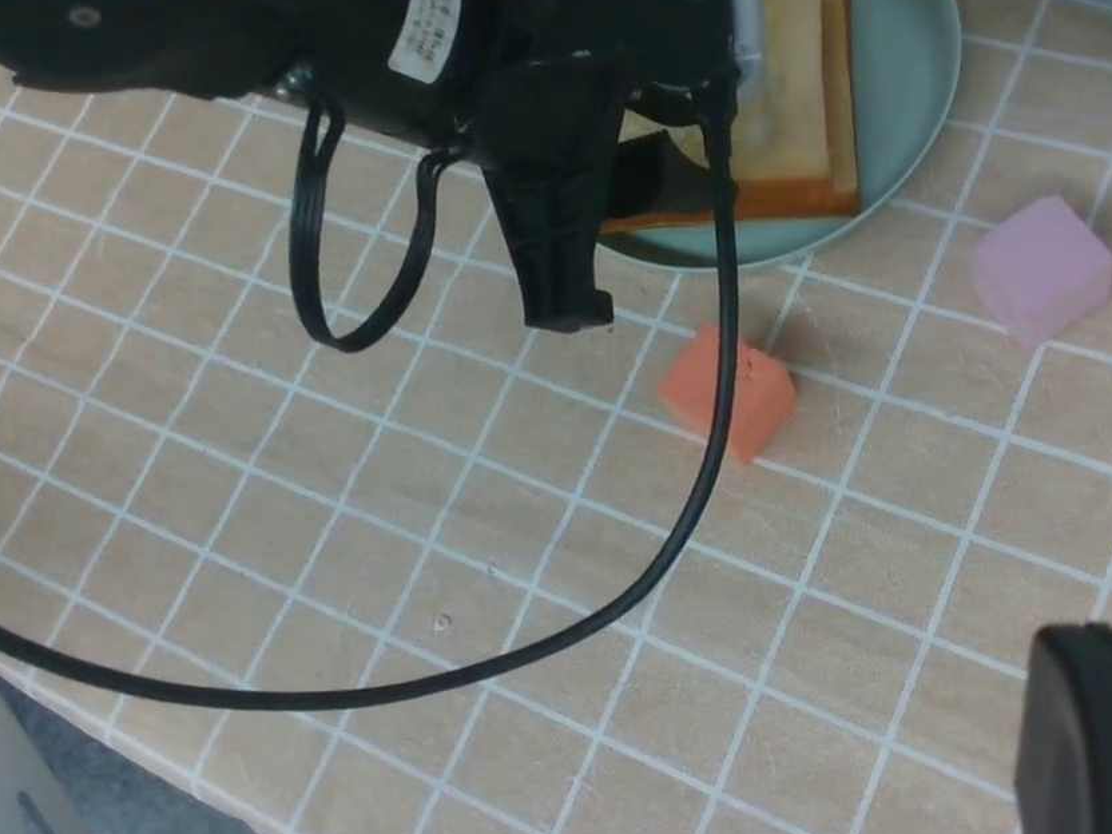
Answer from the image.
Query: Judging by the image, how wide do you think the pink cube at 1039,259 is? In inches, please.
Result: 1.7
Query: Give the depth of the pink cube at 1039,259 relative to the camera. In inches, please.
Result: 16.7
